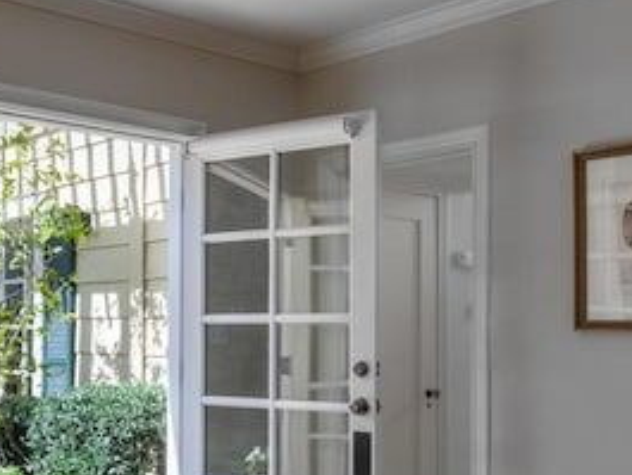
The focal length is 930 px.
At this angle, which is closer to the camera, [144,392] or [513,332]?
[513,332]

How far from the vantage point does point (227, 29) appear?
4.30m

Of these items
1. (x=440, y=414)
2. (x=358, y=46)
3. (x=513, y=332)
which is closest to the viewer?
(x=513, y=332)

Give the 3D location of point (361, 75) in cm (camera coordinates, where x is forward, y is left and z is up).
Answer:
(446, -20, 74)

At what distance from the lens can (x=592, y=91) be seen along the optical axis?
3.63m

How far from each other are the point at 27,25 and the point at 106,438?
204 cm

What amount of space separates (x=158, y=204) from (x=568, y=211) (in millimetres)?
2707

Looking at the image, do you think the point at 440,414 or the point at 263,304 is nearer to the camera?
the point at 263,304

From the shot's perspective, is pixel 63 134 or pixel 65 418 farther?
pixel 63 134

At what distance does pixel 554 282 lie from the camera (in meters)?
3.67

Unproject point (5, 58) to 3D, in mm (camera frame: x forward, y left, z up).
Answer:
(3545, 1196, 691)

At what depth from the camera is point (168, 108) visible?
4.13 meters

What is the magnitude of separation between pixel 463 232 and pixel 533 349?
1814mm

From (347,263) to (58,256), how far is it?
2.83m

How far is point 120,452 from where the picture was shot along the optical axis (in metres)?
4.52

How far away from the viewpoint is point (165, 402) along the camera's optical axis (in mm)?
4655

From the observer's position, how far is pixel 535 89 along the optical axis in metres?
3.80

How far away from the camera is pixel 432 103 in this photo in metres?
4.14

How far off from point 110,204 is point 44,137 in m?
0.60

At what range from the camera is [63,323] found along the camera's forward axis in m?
6.02

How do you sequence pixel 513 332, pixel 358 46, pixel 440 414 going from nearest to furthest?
pixel 513 332, pixel 358 46, pixel 440 414

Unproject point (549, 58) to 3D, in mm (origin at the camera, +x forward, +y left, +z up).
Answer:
(3774, -872, 669)

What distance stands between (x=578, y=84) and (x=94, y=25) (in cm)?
191
